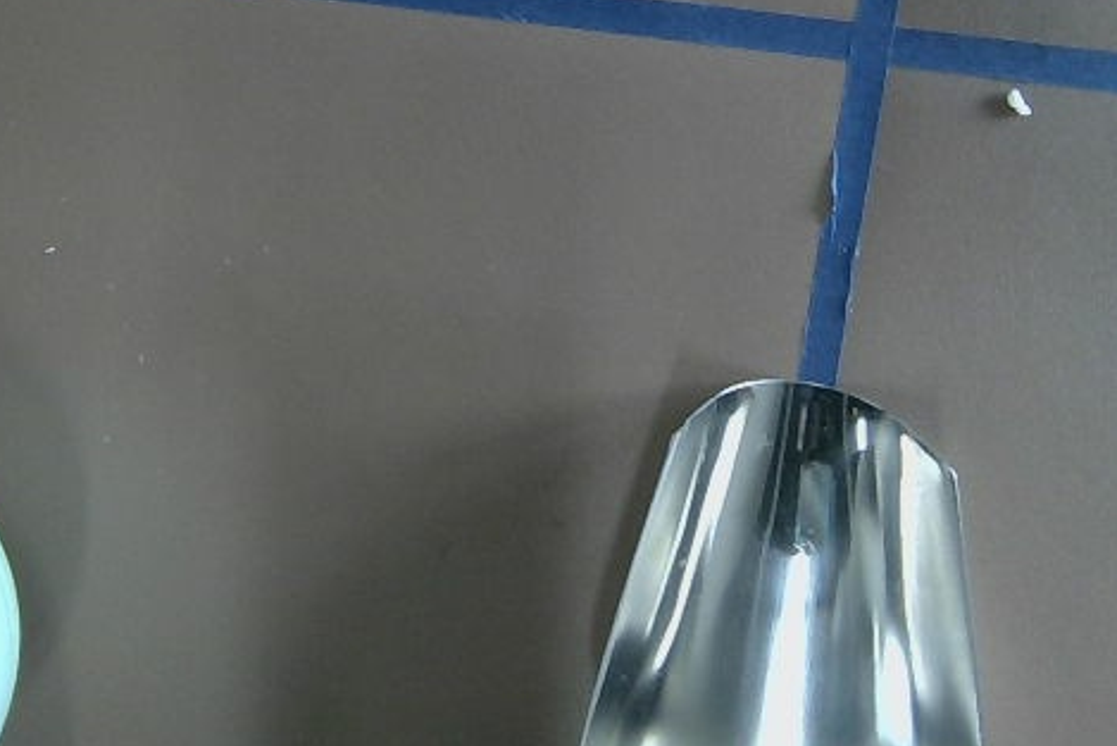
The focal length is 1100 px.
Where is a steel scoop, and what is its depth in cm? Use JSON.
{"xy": [784, 701], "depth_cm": 27.2}
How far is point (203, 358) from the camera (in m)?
0.31
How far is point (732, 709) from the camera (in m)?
0.27
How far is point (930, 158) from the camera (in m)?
0.28
